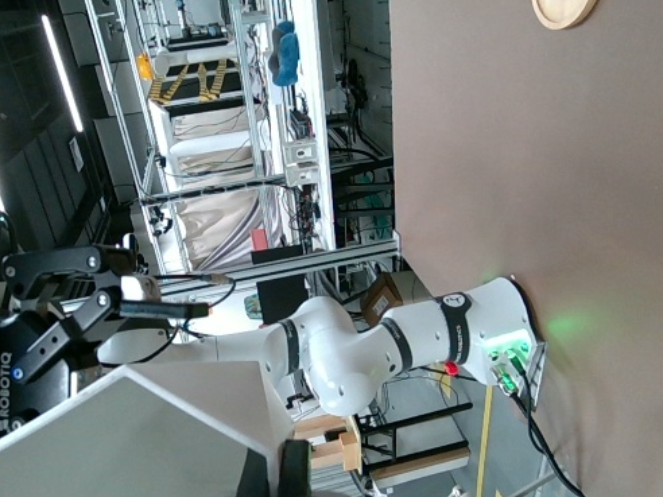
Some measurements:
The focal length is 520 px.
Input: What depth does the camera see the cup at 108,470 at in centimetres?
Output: 17.2
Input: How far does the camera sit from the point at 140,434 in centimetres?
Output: 17.8
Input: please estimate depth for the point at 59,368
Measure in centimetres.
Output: 25.9
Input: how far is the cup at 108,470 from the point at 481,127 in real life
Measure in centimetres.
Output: 95.1
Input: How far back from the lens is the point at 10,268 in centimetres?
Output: 28.8
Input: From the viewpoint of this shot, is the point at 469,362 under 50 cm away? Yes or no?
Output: No.
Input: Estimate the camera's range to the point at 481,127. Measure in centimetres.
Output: 99.9
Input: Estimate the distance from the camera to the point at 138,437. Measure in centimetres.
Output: 17.8
